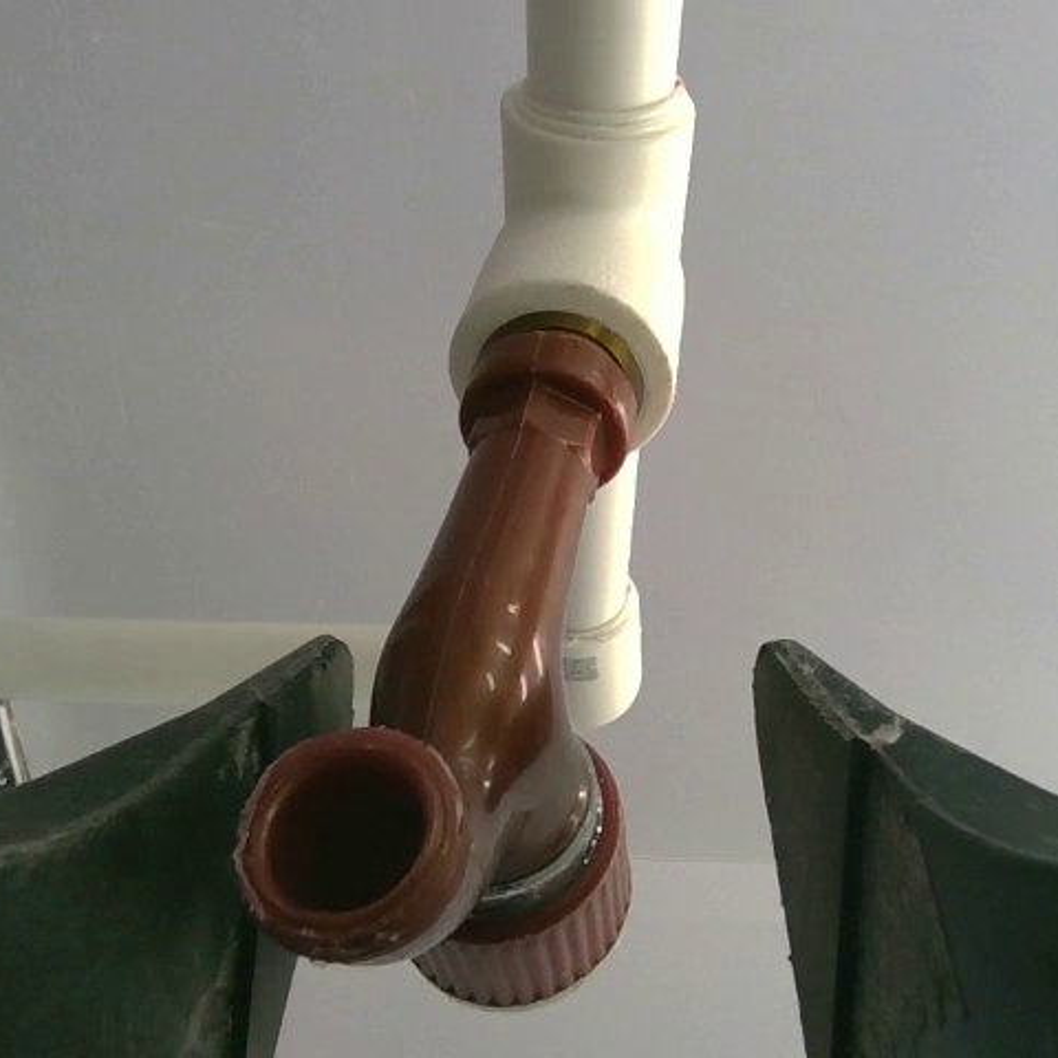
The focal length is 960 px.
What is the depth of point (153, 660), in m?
0.28
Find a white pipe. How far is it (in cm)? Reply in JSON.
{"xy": [580, 78], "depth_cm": 14.8}
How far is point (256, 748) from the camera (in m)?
0.11
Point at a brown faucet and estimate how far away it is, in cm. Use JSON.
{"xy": [430, 854], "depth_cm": 9.2}
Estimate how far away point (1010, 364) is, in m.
0.56
